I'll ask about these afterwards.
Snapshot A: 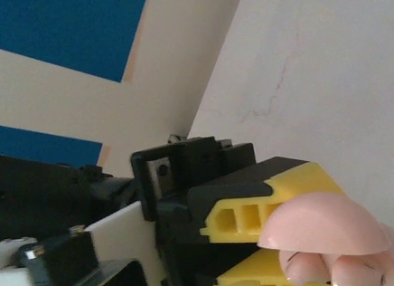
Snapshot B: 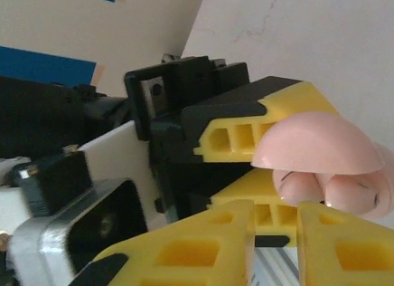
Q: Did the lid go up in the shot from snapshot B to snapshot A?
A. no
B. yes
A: A
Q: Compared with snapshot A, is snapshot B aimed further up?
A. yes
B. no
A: B
